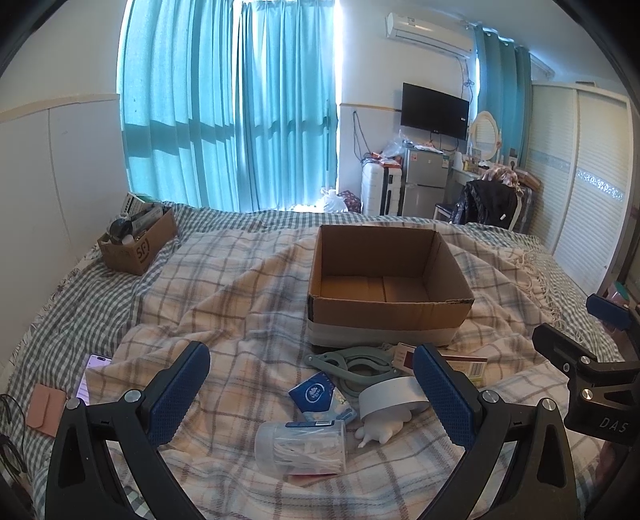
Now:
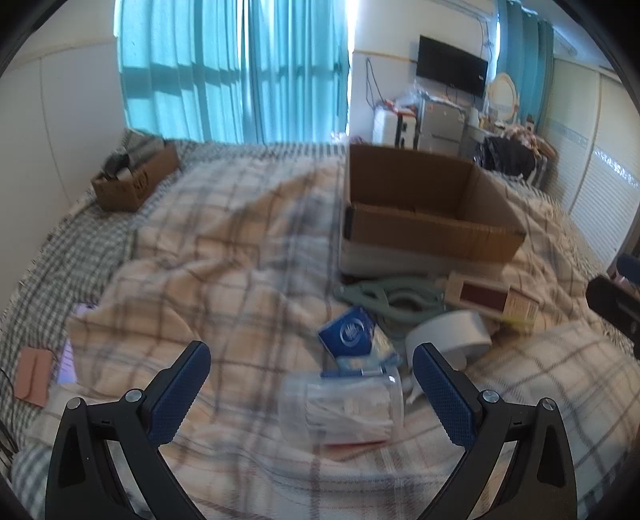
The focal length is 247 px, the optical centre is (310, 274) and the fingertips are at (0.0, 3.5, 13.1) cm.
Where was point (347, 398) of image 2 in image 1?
[306, 441]
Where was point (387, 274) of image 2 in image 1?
[347, 345]
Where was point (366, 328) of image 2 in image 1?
[326, 390]
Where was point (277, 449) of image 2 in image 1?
[253, 475]
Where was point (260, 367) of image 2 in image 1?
[244, 417]
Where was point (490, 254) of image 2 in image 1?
[437, 323]
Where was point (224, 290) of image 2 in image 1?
[216, 356]
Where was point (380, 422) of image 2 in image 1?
[331, 460]
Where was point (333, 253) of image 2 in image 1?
[305, 326]
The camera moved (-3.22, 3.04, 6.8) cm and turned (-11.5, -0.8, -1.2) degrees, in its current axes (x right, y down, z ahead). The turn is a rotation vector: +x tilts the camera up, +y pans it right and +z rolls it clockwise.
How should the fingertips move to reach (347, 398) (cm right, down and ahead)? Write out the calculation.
Same point in image 1: (306, 441)
Lens distortion: too large to triangulate
Estimated depth ≈ 16.4 cm
Right of the camera ≈ 2.7 cm
Down from the camera ≈ 9.1 cm
Offset = (right, down, depth) − fingertips = (2.7, 9.1, 16.4) − (0.0, 3.5, 13.1) = (2.7, 5.6, 3.3) cm
Between the fingers? no
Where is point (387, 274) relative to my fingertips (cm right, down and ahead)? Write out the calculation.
Same point in image 1: (347, 345)
Lens distortion: small
With the camera's turn undone = (347, 345) rotated by (11.5, 0.8, 1.2) degrees = (348, 294)
Disparity in x = 348 − 387 = -39 px
Pixels from centre = 348 − 310 = 38 px
Depth = (focal length × move right − pixels from centre × move ahead) / disparity = (247 × (-3.22) − 38 × 6.8) / (-39) = (-795.34 − 258.4) / (-39) = -1053.74 / (-39) = 27.0 cm
Right of the camera ≈ 8.7 cm
Down from the camera ≈ 0.0 cm
Offset = (right, down, depth) − fingertips = (8.7, 0.0, 27.0) − (0.0, 3.5, 13.1) = (8.7, -3.5, 13.9) cm
Between the fingers? no
